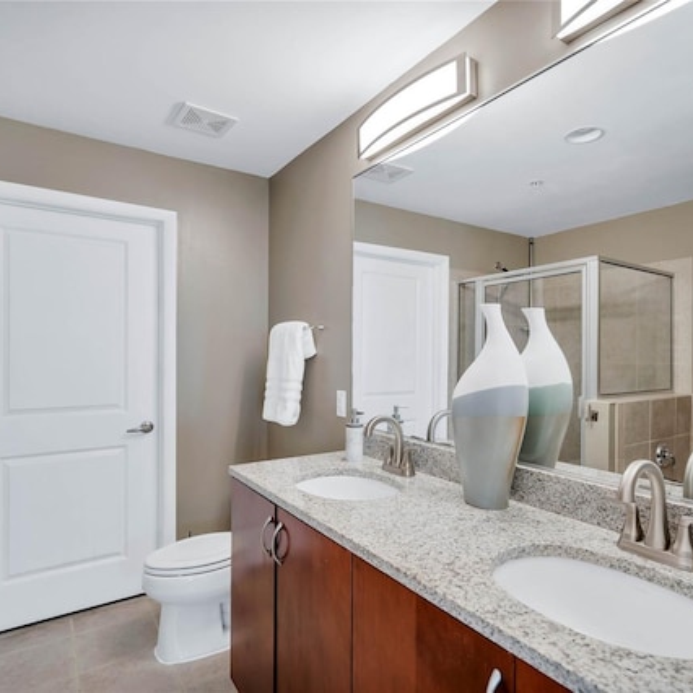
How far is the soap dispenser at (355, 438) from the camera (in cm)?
196.3
